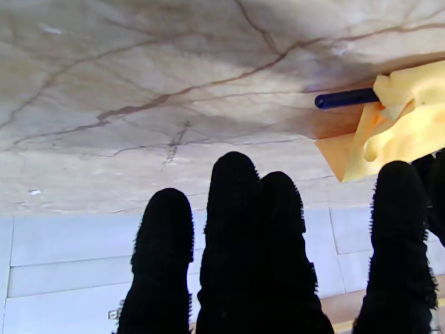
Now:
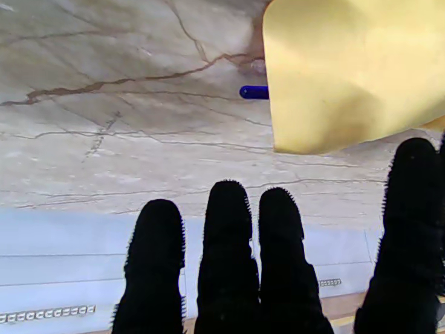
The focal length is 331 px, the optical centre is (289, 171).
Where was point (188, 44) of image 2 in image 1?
[255, 37]
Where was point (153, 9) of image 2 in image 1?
[211, 2]
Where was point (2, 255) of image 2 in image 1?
[105, 257]
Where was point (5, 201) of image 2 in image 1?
[100, 209]
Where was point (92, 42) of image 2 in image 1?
[148, 53]
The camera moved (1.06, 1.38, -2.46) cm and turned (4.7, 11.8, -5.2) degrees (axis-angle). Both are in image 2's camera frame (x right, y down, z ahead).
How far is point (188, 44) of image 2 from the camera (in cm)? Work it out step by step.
Match in image 1: (255, 37)
Lens distortion: small
Corrected for the turn = (255, 37) rotated by (-4.7, -11.8, 5.2) degrees = (197, 58)
Shift in y = 58 - 44 = 14 px
Pixels from centre = 58 - 171 = -113 px
Depth = (focal length * move down - pixels from centre * move ahead) / shift = (331 * 1.38 - (-113) * (-2.46)) / 14 = (456.78 - 277.98) / 14 = 178.8 / 14 = 12.8 cm
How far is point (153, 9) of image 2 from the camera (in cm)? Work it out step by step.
Match in image 1: (211, 2)
Lens distortion: small
Corrected for the turn = (211, 2) rotated by (-4.7, -11.8, 5.2) degrees = (155, 15)
Shift in y = 15 - 9 = 6 px, too small to triangulate
Estimated depth: about 11.1 cm
